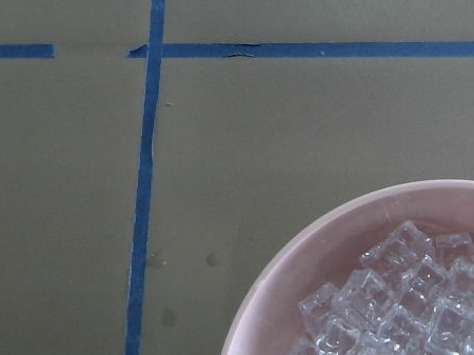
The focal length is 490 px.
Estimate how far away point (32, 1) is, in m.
0.35
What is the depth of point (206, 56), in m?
0.33
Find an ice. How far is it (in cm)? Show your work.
Pixel: (315, 308)
Endpoints: (305, 328), (325, 283)
Size in the image = sqrt((325 - 305)^2 + (328 - 283)^2) = 49 px
True size ≈ 2.7 cm
Depth = focal length * true size / size in the image = 490 * 2.7 / 49 = 27.0 cm
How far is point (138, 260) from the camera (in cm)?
31.5
